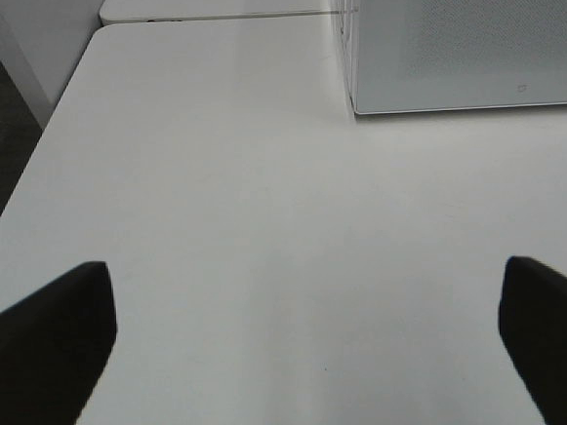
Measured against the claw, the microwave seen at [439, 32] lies right.
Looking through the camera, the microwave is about 17.8 inches away.
